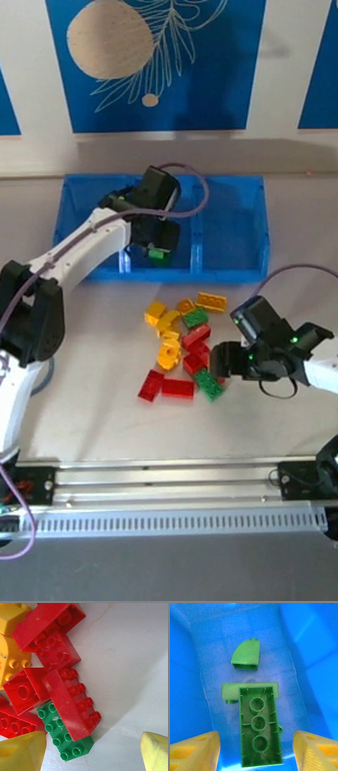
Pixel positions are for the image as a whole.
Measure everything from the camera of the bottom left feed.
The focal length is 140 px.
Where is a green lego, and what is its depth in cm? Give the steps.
Location: (64, 739)
Endpoints: (51, 701), (81, 756)
Size in pixels = √((81 - 51)² + (756 - 701)²) = 63 px
Physical size ≈ 6.0 cm
Distance from the camera = focal length × physical size / size in pixels = 140 × 6.0 / 63 = 13.3 cm
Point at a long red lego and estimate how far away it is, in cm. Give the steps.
Location: (72, 706)
Endpoints: (55, 670), (90, 734)
Size in pixels = √((90 - 55)² + (734 - 670)²) = 73 px
Physical size ≈ 6.2 cm
Distance from the camera = focal length × physical size / size in pixels = 140 × 6.2 / 73 = 11.9 cm
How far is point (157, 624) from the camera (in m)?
0.116
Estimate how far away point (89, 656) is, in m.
0.140
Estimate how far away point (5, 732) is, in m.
0.167
